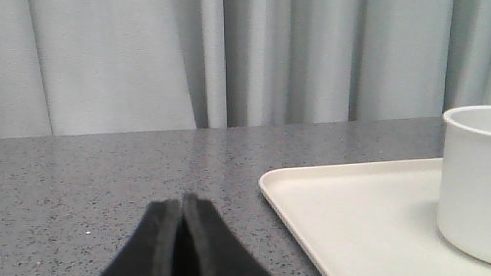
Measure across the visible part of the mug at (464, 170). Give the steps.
True size: about 10.2 cm
Endpoints: (464, 107), (464, 252)
Apparent size = 252 - 107 = 145 px
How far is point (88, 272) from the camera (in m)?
0.319
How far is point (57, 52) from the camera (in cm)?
61.7
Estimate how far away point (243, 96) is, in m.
0.676
